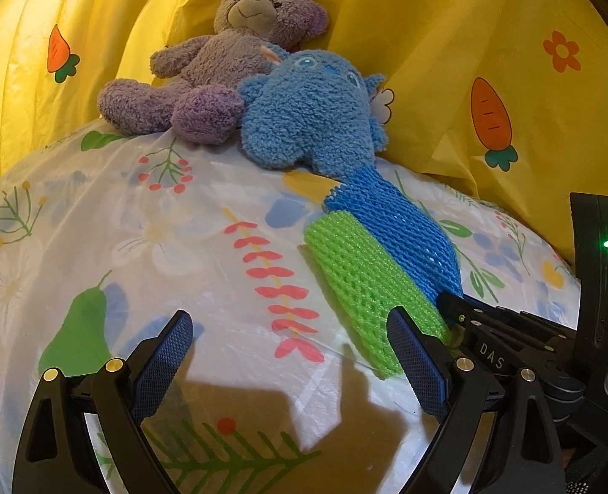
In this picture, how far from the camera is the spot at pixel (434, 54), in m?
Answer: approximately 0.222 metres
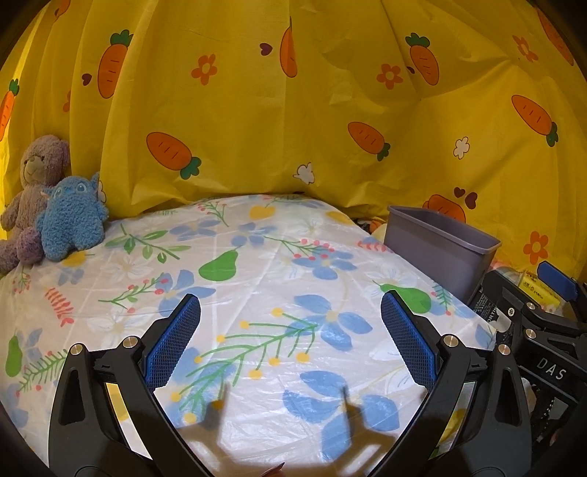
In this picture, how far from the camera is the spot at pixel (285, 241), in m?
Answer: approximately 0.415 metres
